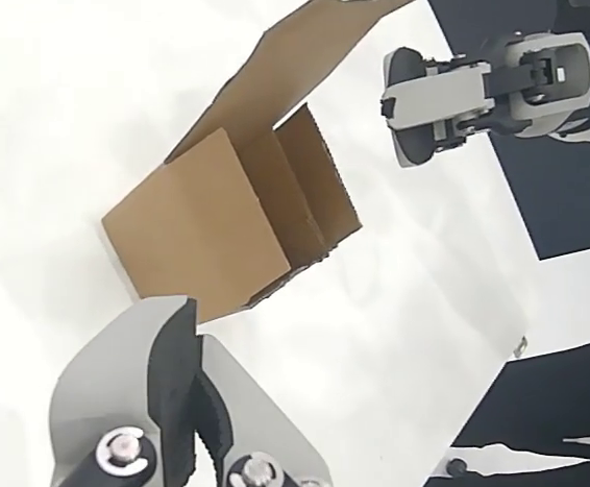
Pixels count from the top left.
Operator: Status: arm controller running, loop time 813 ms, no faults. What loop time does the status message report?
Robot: The reported loop time is 813 ms.
Operator: I'd like the distance from the camera to point (495, 336). [centimeters] Just the number.
Robot: 57.6
Operator: In this picture, how far from the camera is point (161, 234) (centimeters)? Just the number.
Robot: 25.9
Operator: Quick one: point (510, 287) nearer the lens than the carton at (207, 224)? Yes or no?
Robot: No
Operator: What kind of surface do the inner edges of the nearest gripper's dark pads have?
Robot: Jagged, with small ridges
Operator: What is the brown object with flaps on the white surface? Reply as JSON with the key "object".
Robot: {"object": "cardboard box"}
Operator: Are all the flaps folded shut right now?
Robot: No, they are open.
